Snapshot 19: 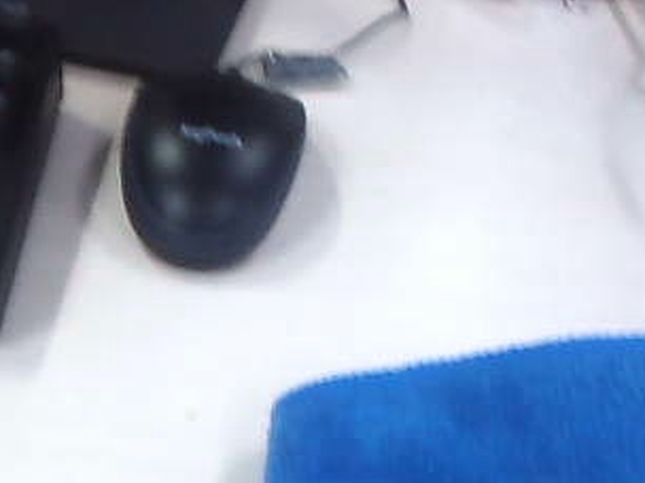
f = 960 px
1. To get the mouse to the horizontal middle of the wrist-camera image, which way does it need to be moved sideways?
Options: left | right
right
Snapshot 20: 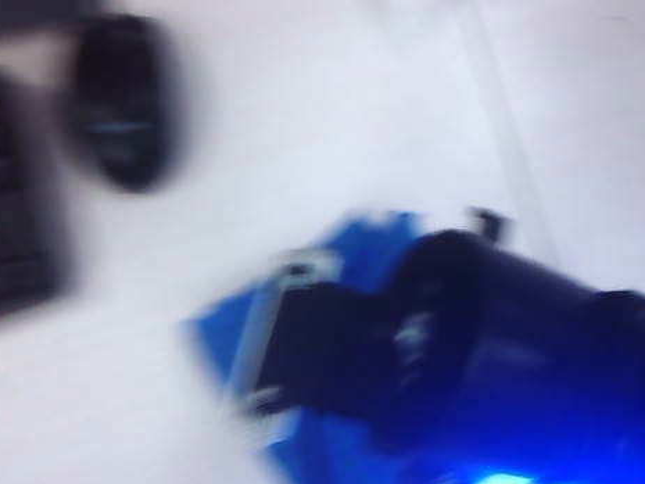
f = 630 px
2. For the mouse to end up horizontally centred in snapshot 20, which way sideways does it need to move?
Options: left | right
right
